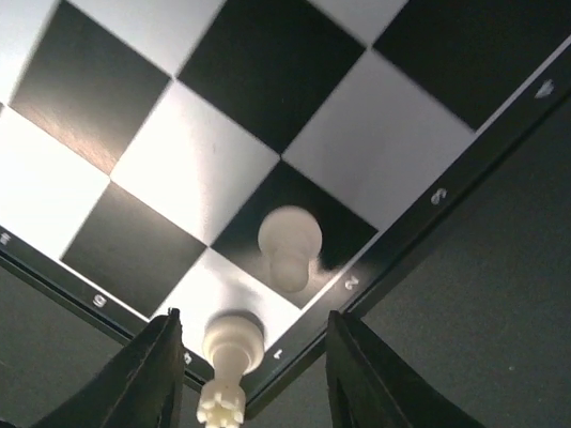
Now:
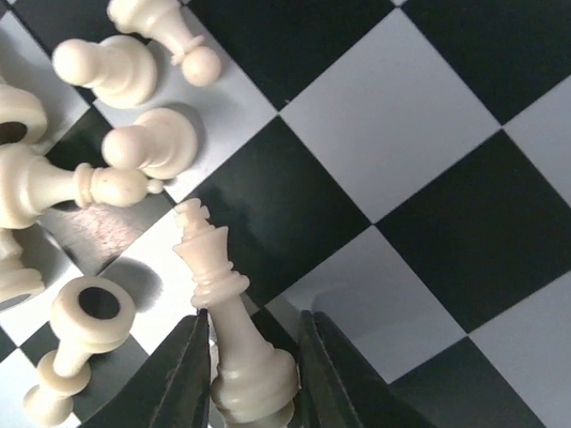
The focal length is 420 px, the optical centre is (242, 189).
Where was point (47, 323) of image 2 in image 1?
out of view
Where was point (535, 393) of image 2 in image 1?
out of view
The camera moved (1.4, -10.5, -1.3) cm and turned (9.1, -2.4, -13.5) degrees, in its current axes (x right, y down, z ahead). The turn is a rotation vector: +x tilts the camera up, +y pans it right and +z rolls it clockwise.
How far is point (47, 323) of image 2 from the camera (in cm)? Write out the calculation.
Same point in image 1: out of view, so can't triangulate
Depth ≈ 11.2 cm
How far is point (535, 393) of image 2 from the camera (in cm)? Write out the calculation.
Same point in image 1: out of view, so can't triangulate
Depth ≈ 8.9 cm
